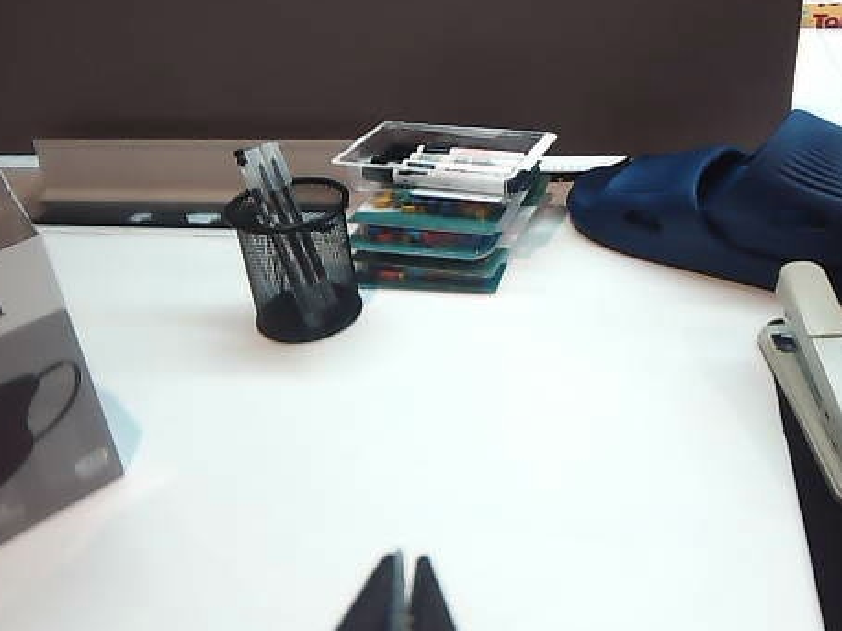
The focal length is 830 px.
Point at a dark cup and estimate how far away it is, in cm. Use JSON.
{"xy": [298, 263], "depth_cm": 60.7}
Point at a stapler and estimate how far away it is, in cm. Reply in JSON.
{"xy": [809, 350], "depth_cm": 50.0}
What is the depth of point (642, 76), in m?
0.787
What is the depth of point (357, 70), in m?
0.840
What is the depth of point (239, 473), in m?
0.511
